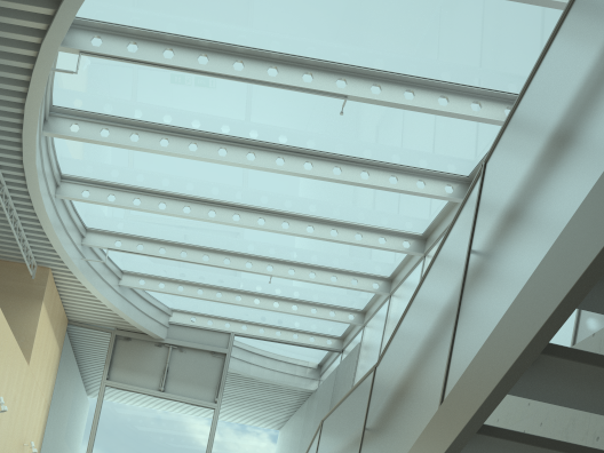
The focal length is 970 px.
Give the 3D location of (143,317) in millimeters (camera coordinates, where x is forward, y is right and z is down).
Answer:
(16219, -2584, 1409)

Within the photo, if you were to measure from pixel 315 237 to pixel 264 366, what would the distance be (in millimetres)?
5134

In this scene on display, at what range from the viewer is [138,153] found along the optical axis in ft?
37.1

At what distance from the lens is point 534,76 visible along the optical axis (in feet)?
12.1

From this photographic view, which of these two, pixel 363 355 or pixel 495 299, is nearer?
pixel 495 299

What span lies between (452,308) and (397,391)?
28.2 inches

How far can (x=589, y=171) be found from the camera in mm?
2840

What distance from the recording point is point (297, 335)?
1728cm

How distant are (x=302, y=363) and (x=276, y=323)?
32.8 inches

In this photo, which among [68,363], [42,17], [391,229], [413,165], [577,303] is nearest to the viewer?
[577,303]

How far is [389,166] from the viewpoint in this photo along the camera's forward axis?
35.7 ft

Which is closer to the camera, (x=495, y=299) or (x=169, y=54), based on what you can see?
(x=495, y=299)

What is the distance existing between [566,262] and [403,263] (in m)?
10.8

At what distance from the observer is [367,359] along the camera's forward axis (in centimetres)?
1463

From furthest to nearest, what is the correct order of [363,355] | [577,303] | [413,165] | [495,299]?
[363,355] > [413,165] > [495,299] > [577,303]

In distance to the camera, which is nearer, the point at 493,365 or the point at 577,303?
the point at 577,303

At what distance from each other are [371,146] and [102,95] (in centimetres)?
268

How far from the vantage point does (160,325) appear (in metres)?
16.8

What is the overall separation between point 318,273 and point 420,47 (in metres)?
5.65

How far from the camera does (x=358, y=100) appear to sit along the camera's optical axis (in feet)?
30.3

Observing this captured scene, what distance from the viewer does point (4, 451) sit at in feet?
40.7

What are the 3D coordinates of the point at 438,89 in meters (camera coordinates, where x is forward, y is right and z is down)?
(9.36, 1.17, -1.11)

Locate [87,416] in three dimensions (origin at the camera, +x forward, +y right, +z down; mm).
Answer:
(16184, -3607, 3052)
